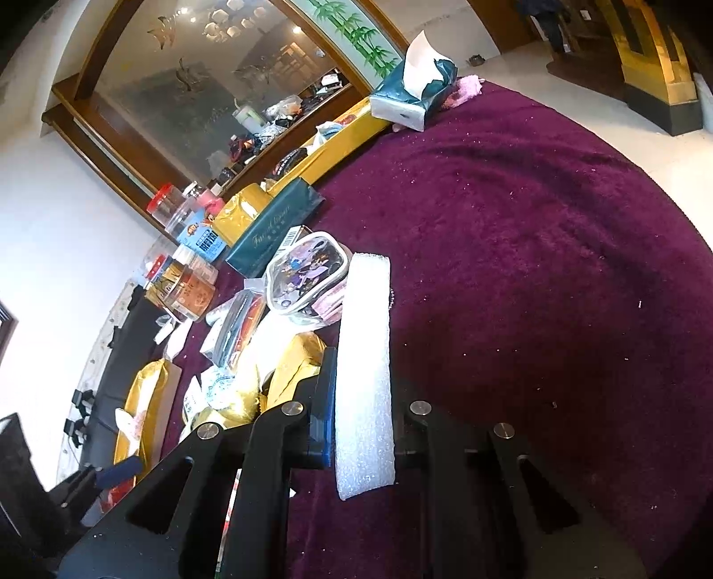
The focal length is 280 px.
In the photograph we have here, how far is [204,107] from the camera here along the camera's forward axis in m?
1.027

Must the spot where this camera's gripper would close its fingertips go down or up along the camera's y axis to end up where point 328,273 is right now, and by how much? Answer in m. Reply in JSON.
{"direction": "up", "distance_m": 0.048}

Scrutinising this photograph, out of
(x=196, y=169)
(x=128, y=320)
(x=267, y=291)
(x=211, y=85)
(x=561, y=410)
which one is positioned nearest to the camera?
(x=561, y=410)

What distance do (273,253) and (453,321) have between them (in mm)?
248

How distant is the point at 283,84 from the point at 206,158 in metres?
0.636

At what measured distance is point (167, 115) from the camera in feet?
3.370

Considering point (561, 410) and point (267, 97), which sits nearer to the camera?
point (561, 410)

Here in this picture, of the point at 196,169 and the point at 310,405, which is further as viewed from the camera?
the point at 196,169

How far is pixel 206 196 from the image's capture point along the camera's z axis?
1.819 ft

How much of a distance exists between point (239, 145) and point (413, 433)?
1.382 meters

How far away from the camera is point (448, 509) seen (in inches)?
1.68

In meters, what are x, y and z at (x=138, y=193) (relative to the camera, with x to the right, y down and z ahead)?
(-1.402, -0.636, 1.300)

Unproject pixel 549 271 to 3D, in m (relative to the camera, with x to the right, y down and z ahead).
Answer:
(0.104, -0.010, 0.118)

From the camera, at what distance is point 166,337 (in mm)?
547

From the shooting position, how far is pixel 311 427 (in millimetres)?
73

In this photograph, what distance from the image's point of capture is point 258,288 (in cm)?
23.7

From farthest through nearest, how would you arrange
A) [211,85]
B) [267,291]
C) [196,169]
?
1. [196,169]
2. [211,85]
3. [267,291]

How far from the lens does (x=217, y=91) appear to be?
0.967m

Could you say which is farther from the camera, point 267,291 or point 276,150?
point 276,150

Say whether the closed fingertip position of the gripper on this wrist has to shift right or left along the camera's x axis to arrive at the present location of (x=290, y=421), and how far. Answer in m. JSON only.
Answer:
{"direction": "left", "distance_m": 0.019}

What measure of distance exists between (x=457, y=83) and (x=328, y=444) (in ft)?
1.481

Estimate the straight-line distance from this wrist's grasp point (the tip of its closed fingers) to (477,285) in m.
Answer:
0.082

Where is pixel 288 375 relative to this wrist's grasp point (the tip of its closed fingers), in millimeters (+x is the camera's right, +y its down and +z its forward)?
(-40, 15, 30)

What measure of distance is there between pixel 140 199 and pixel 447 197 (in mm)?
1898

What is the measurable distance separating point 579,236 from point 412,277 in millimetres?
114

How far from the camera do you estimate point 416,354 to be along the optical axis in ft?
0.481

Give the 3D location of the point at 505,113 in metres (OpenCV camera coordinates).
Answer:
(0.168, -0.197, 0.223)
